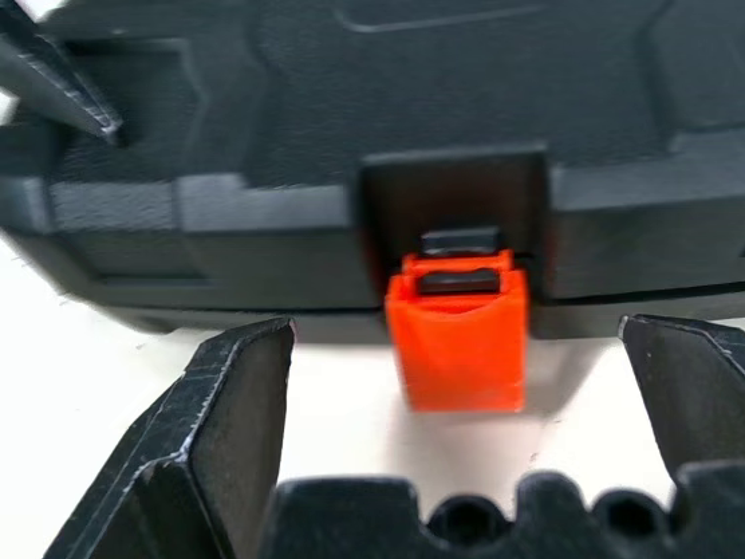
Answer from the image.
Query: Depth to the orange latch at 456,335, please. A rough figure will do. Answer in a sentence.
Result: From the viewpoint of this photo, the orange latch at 456,335 is 0.11 m away.
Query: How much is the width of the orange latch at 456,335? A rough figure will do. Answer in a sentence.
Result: For the orange latch at 456,335, the width is 0.03 m.
